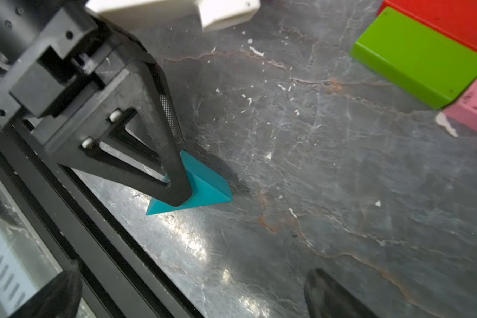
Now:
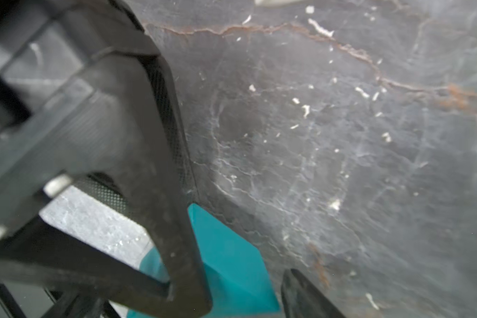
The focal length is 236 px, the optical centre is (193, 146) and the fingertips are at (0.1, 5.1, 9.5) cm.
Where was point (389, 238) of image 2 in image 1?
[300, 172]
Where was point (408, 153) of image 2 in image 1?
[309, 120]
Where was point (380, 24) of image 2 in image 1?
[290, 46]
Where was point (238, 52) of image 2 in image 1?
[208, 69]
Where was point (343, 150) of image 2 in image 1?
[272, 122]
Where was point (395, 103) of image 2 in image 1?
[301, 92]
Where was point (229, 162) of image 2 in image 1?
[204, 137]
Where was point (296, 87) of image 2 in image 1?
[243, 87]
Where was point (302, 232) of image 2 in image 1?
[249, 174]
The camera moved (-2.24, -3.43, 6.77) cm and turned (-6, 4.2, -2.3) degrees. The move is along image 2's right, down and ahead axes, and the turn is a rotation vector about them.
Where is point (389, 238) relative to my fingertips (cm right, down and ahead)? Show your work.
Match in image 1: (300, 172)
Lens distortion: small
Without the rotation = (300, 172) rotated by (6, -4.2, 2.3) degrees = (279, 151)
Shift in x = 279 − 389 = -110 px
Pixels from centre = 279 − 193 = 86 px
Depth = (focal length × move right − pixels from centre × move ahead) ÷ shift = (236 × (-2.24) − 86 × 6.77) ÷ (-110) = (-528.64 − 582.22) ÷ (-110) = -1110.86 ÷ (-110) = 10.1 cm
Right of the camera ≈ 8.4 cm
Down from the camera ≈ 3.7 cm
From the fingertips = (right, down, depth) − fingertips = (8.4, 3.7, 10.1) − (0.1, 5.1, 9.5) = (8.3, -1.4, 0.6) cm
Between the fingers? no
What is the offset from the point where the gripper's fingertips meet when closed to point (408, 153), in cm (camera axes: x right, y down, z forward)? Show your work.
Match in image 1: (309, 120)
Lens distortion: small
Without the rotation = (309, 120) rotated by (6, -4.2, 2.3) degrees = (291, 100)
Shift in x = 291 − 408 = -117 px
Pixels from centre = 291 − 193 = 98 px
Depth = (focal length × move right − pixels from centre × move ahead) ÷ shift = (236 × (-2.24) − 98 × 6.77) ÷ (-117) = (-528.64 − 663.46) ÷ (-117) = -1192.1 ÷ (-117) = 10.2 cm
Right of the camera = (x − centre x) × depth ÷ focal length = (408 − 193) × 10.2 ÷ 236 = 9.3 cm
Down from the camera = (y − centre y) × depth ÷ focal length = (153 − 146) × 10.2 ÷ 236 = 0.3 cm
From the fingertips = (right, down, depth) − fingertips = (9.3, 0.3, 10.2) − (0.1, 5.1, 9.5) = (9.2, -4.8, 0.7) cm
Between the fingers? no
